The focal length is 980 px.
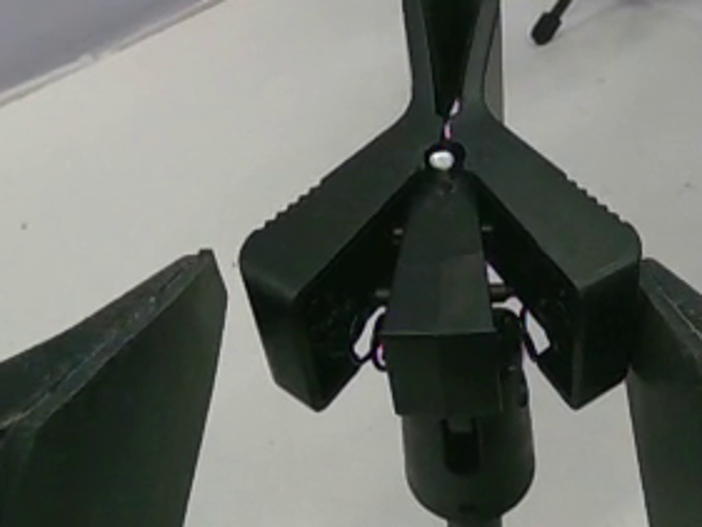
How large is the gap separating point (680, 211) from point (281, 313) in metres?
0.458

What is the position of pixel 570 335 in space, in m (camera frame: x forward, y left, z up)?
(0.125, -0.028, -0.009)

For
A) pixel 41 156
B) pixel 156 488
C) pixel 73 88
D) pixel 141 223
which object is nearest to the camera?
pixel 156 488

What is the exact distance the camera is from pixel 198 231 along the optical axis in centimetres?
58.1

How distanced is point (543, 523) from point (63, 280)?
29.7cm

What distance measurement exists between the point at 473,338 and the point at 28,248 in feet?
1.676

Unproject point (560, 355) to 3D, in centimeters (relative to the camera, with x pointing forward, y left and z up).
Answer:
(13.0, -2.8, -1.2)

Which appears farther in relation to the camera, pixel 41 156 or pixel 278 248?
pixel 41 156

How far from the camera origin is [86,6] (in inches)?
27.90

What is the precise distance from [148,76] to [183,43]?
4.1 centimetres

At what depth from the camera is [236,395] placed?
1.636 ft

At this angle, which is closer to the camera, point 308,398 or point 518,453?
point 308,398

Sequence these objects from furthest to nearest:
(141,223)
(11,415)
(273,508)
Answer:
(141,223) → (273,508) → (11,415)

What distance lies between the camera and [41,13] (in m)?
0.690

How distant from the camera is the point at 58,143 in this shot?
2.145 feet

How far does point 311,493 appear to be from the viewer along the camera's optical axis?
456 millimetres

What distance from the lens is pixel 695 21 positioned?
65.9cm

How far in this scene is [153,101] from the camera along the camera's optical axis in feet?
2.202

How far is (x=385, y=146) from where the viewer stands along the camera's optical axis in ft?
0.458

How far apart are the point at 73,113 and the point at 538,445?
39.5cm

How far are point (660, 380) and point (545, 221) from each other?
25 mm

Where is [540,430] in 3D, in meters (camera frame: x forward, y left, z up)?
(0.460, -0.089, -0.078)

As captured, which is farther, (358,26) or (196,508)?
(358,26)
